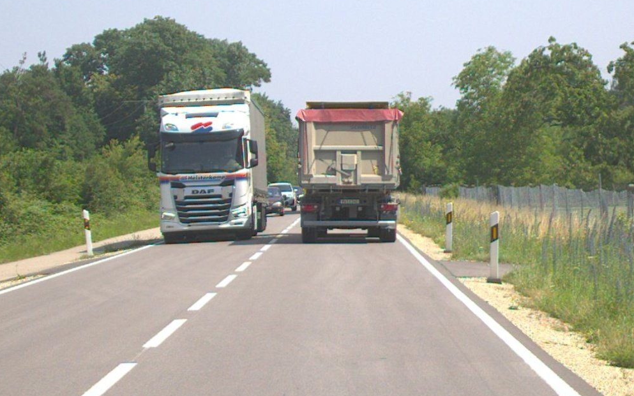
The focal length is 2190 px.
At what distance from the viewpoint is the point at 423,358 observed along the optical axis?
62.8 feet

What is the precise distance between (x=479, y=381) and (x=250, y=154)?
4563 centimetres

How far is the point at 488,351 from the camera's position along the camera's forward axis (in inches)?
779

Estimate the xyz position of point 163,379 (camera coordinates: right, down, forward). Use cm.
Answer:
(-119, 139, 1687)

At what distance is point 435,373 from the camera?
1759 cm

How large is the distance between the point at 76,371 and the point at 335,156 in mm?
36578

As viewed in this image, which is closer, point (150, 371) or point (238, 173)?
point (150, 371)

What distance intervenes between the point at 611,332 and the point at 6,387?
853 cm

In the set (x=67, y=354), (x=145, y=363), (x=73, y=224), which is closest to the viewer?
(x=145, y=363)

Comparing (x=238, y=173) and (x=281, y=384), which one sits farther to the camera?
(x=238, y=173)

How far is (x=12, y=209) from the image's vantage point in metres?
59.4

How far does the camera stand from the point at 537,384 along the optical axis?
54.6 feet

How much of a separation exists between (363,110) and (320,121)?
3.86ft

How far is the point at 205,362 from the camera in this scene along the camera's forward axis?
60.5 ft

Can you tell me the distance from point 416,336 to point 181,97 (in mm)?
42634

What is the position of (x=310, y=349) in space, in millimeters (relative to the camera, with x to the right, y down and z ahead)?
(-60, 1380, 19996)

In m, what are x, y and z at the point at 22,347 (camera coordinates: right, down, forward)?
(-2.78, 1.40, 20.66)

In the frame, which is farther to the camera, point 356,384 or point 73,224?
point 73,224

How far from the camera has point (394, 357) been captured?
19.2 m

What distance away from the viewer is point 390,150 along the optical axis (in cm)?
5455

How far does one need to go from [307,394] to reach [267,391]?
0.36 m

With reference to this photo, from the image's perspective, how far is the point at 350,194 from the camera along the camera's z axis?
181ft

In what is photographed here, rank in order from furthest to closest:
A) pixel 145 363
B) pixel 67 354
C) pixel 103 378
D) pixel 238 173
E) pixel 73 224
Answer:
pixel 73 224
pixel 238 173
pixel 67 354
pixel 145 363
pixel 103 378
